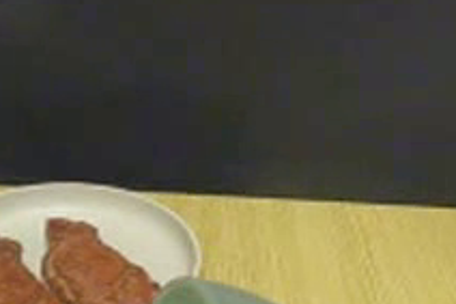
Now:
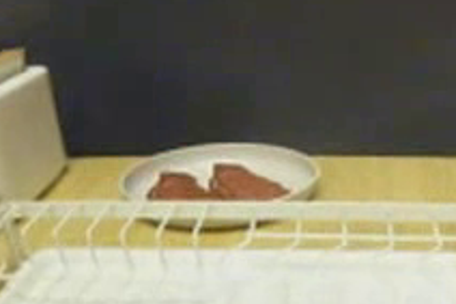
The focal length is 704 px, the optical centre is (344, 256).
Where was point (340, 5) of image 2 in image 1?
out of view
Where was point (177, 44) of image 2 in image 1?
[9, 19]
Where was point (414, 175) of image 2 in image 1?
[325, 236]
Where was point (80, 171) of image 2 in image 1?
out of view
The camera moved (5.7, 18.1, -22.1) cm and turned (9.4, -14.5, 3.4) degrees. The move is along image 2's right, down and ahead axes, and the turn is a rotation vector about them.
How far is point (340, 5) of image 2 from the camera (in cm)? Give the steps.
In image 1: out of view, so can't triangulate
Depth by eye ≈ 81.4 cm
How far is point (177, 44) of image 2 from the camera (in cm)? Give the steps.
In image 1: (9, 19)
Lens distortion: too large to triangulate
Depth by eye ≈ 84.6 cm
